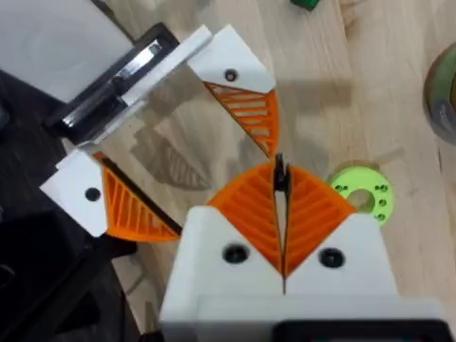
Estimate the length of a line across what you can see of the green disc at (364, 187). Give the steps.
Physical size ≈ 8.5 cm
Endpoints: (343, 169), (392, 211)
Apparent size = √((392 - 343)² + (211 - 169)²) = 65 px
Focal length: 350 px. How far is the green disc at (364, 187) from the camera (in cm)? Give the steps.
Distance from the camera = focal length × physical size / apparent size = 350 × 8.5 / 65 = 45.8 cm
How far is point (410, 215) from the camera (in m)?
0.464
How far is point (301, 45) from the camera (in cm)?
40.8
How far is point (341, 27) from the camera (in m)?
0.407
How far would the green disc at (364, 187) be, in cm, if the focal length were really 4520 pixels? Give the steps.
Distance from the camera = focal length × physical size / apparent size = 4520 × 8.5 / 65 = 591.1 cm
